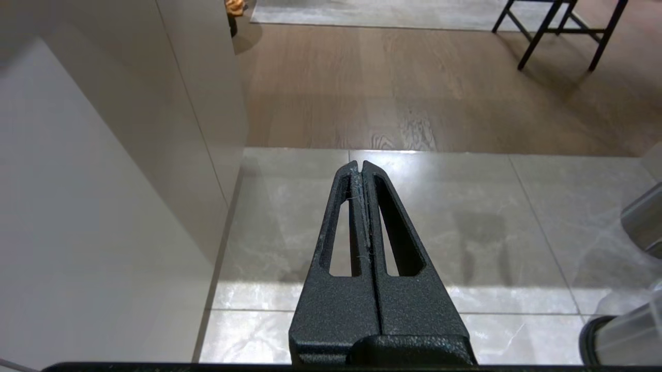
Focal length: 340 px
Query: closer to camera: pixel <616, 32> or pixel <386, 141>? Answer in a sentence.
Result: Looking at pixel <616, 32> and pixel <386, 141>, the camera sits closer to pixel <386, 141>.
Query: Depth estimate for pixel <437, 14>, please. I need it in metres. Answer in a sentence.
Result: In this image, the depth of pixel <437, 14> is roughly 2.12 m.
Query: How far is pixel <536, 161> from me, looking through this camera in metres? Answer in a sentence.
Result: The distance from the camera to pixel <536, 161> is 1.27 m.
